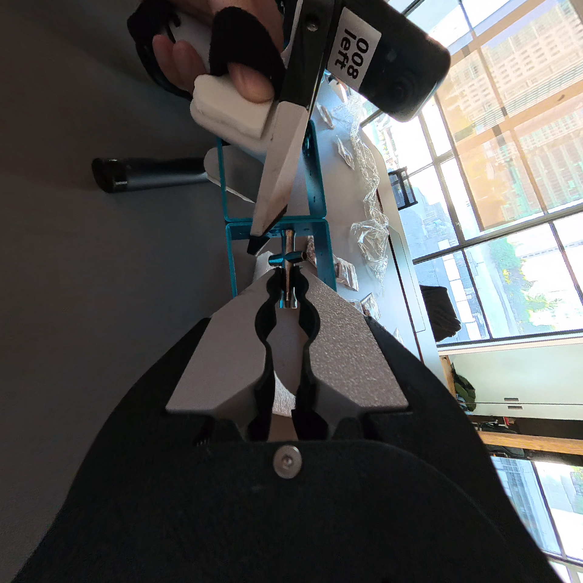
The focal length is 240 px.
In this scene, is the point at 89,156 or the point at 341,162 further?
the point at 341,162

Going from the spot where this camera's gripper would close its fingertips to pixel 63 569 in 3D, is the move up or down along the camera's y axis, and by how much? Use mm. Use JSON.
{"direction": "down", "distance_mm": 56}

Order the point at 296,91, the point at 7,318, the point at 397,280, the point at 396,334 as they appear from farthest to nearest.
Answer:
the point at 397,280 > the point at 396,334 > the point at 296,91 > the point at 7,318

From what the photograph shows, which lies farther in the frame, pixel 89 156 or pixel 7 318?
pixel 89 156

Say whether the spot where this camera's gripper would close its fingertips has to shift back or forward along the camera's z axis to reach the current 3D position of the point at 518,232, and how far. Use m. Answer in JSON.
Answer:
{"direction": "forward", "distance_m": 2.606}

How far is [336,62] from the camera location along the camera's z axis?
0.181 meters

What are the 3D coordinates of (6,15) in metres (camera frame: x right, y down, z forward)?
(-0.139, -0.135, 0.119)

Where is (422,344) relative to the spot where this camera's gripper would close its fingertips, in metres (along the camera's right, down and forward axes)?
(0.288, 0.129, 0.382)

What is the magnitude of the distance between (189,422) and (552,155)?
401.0 cm

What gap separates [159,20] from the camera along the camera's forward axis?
0.140 meters

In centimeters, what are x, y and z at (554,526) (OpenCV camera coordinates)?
(268.7, 240.7, 250.3)

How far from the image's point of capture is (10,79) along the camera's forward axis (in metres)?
0.114

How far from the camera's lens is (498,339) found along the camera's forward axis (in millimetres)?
2828

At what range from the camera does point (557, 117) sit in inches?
100.28

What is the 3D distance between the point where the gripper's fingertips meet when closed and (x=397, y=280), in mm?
429

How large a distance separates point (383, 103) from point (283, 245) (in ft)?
0.487

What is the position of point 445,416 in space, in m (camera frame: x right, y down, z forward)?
(0.039, 0.032, 0.062)

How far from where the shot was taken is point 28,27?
4.93 inches

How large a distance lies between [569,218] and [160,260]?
383.9cm

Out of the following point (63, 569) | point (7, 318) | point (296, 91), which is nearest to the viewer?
point (63, 569)

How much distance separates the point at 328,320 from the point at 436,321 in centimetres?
281.3

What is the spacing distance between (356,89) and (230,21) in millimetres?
118

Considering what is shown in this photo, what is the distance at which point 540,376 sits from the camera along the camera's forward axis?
260.7 centimetres

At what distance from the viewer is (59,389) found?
0.100m

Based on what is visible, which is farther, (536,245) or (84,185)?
(536,245)

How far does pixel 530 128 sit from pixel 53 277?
13.630ft

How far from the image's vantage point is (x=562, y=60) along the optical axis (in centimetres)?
253.0
